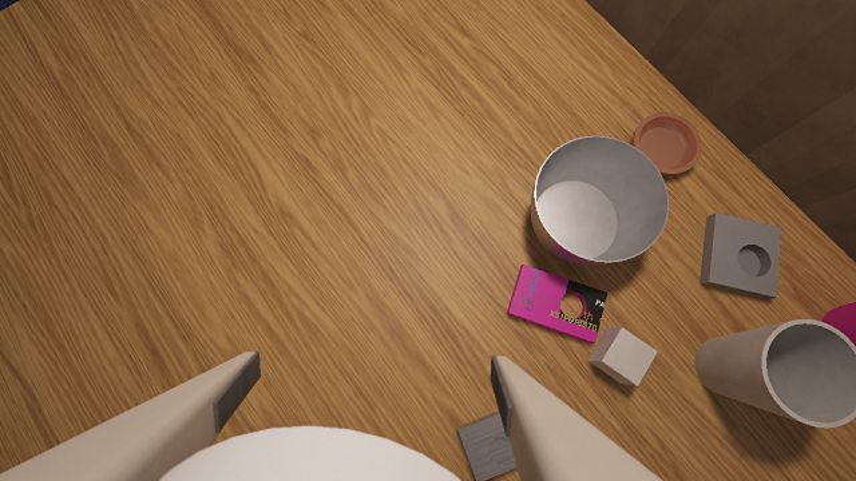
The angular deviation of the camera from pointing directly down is 14°.
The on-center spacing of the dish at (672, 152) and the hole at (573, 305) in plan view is 178 mm.
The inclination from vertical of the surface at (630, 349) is 90°.
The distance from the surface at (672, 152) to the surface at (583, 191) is 94 mm.
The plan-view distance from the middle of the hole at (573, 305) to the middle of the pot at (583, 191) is 78 mm.
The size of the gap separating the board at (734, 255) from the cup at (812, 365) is 40 mm.
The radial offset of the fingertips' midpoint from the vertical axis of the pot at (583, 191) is 195 mm.
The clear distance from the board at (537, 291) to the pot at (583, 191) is 15 mm.
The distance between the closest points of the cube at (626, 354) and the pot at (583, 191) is 52 mm.
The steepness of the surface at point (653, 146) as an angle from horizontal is 0°.
